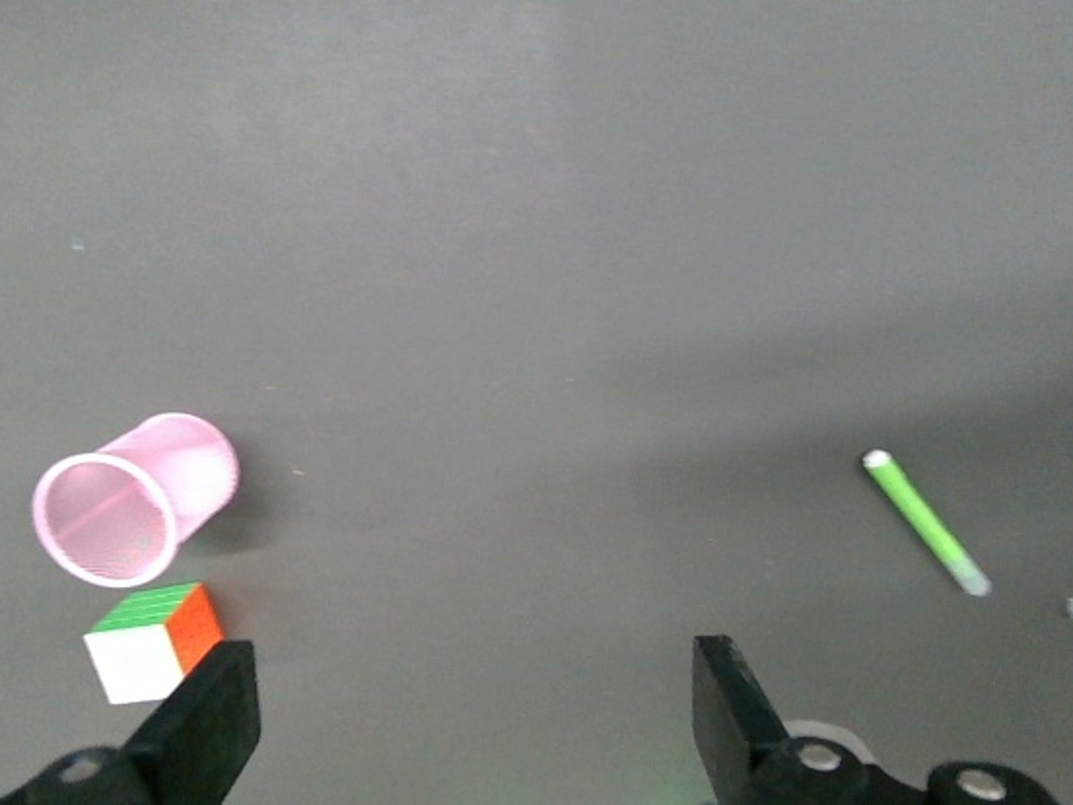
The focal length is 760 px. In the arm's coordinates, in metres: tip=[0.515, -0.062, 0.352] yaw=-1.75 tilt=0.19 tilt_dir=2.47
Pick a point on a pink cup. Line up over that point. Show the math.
Pink cup: pixel (115, 510)
Spot straight below the gripper: (556, 362)
Gap right in the image ≈ -0.301 m
Gap up in the image ≈ -0.094 m
Image right, in the arm's axes = (cos(yaw), sin(yaw)) = (cos(-1.75), sin(-1.75)) = (-0.178, -0.984)
Image up, in the arm's axes = (-sin(yaw), cos(yaw)) = (0.984, -0.178)
Move = gap right × image right + gap up × image up = -0.301 × (-0.178, -0.984) + (-0.094) × (0.984, -0.178) = (-0.039, 0.313) m
Goal = tip + move = (0.515, -0.062) + (-0.039, 0.313) = (0.476, 0.251) m
Length of the move = √((-0.039)² + 0.313²) = 0.315 m
Lined up before the move (within 0.02 m)? 0.315 ≥ 0.02, so no
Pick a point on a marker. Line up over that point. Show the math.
Marker: pixel (889, 473)
Spot straight below the gripper: (556, 362)
Gap right in the image ≈ 0.224 m
Gap up in the image ≈ -0.073 m
Image right, in the arm's axes = (cos(yaw), sin(yaw)) = (cos(-1.75), sin(-1.75)) = (-0.178, -0.984)
Image up, in the arm's axes = (-sin(yaw), cos(yaw)) = (0.984, -0.178)
Move = gap right × image right + gap up × image up = 0.224 × (-0.178, -0.984) + (-0.073) × (0.984, -0.178) = (-0.112, -0.207) m
Goal = tip + move = (0.515, -0.062) + (-0.112, -0.207) = (0.403, -0.269) m
Length of the move = √((-0.112)² + (-0.207)²) = 0.235 m
Lined up before the move (within 0.02 m)? 0.235 ≥ 0.02, so no
